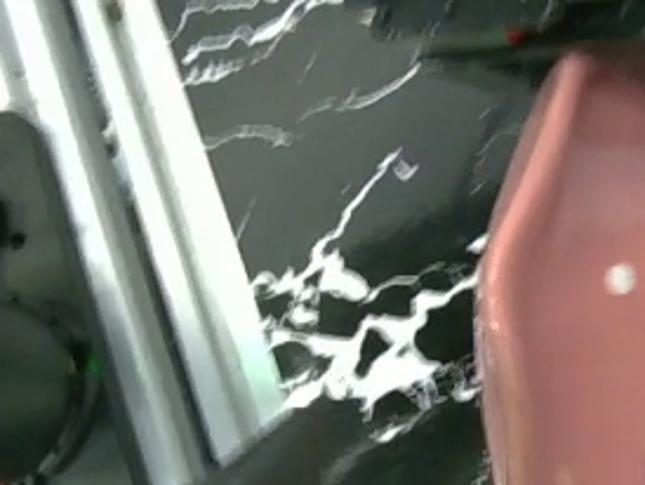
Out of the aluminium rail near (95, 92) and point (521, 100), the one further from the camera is the aluminium rail near (95, 92).
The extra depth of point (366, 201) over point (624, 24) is 17.2 centimetres.
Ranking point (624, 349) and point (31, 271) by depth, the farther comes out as point (31, 271).
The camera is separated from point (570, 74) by 16.1 centimetres.
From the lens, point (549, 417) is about 15.9 centimetres away.
